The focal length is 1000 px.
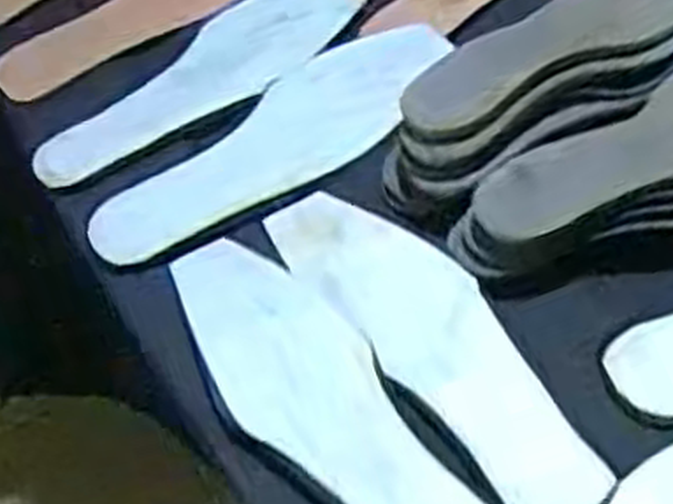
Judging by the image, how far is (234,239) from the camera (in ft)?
2.045

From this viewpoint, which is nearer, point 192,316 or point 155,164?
point 192,316

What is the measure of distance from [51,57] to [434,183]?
33.6 centimetres

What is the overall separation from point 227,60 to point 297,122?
3.59 inches

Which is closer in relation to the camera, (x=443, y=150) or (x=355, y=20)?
(x=443, y=150)

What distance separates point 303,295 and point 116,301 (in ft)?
0.406

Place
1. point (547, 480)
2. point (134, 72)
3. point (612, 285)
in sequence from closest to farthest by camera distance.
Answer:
1. point (547, 480)
2. point (612, 285)
3. point (134, 72)

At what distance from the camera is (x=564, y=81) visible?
60.8 centimetres

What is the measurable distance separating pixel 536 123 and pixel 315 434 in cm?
22.5

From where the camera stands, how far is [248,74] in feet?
2.346

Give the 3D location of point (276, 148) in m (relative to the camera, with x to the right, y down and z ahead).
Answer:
(-0.040, -0.069, 0.667)

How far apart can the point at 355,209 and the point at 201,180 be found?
4.10 inches

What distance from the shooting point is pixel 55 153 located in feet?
2.281

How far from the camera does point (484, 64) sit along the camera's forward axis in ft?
1.953

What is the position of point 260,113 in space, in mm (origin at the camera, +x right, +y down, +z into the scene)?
(-52, -96, 688)

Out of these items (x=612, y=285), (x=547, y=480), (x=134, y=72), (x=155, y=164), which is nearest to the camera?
(x=547, y=480)

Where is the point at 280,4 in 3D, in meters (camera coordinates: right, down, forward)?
(-0.043, -0.188, 0.758)

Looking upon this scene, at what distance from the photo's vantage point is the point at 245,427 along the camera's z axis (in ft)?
1.795

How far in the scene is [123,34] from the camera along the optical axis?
75.2 centimetres

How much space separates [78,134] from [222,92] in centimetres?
10.5

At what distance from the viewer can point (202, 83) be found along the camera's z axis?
72.2cm

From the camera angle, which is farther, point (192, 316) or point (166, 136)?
point (166, 136)

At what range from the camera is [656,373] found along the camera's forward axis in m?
0.549
